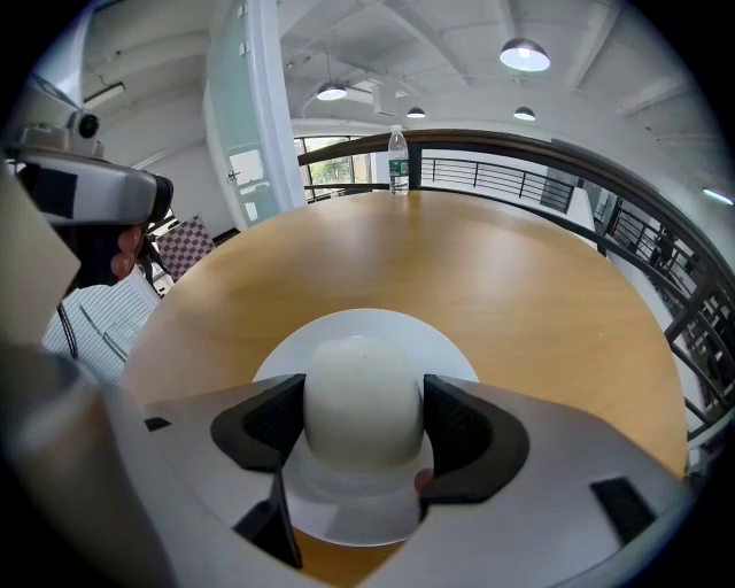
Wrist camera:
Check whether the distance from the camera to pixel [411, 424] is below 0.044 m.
no
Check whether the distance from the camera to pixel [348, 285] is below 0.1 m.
no
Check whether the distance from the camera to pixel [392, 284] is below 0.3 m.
yes
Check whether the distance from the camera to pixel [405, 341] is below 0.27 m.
yes
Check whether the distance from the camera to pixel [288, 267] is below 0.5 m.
yes
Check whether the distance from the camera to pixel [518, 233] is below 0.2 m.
no
